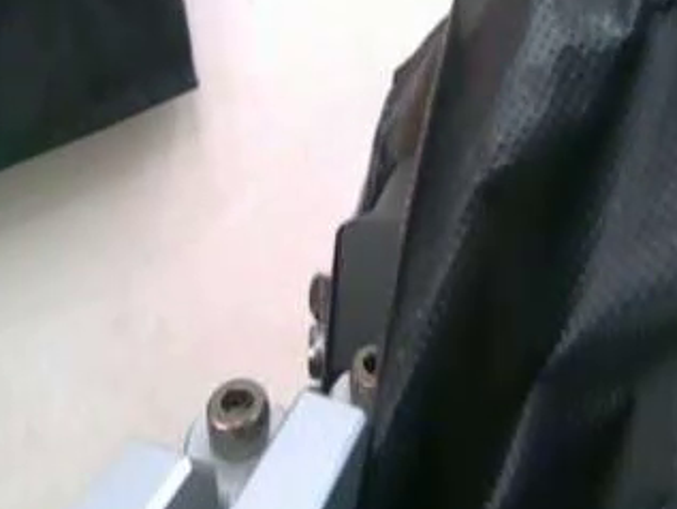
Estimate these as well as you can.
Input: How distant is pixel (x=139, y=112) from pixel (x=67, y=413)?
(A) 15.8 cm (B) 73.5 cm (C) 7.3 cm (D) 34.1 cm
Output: A
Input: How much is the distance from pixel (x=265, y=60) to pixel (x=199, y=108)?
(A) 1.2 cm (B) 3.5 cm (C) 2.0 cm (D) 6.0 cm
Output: D
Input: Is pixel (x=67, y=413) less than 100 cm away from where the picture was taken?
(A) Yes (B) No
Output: A
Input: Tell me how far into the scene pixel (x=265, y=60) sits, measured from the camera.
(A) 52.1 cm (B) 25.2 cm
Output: A
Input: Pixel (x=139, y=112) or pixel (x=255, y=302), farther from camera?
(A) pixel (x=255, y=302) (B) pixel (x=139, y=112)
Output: A
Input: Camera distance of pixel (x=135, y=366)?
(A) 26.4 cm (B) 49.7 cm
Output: B
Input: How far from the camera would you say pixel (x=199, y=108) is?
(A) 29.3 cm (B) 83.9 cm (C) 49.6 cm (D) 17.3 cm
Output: C
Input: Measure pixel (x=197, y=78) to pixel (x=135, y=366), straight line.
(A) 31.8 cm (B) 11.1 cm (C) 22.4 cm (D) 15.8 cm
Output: D
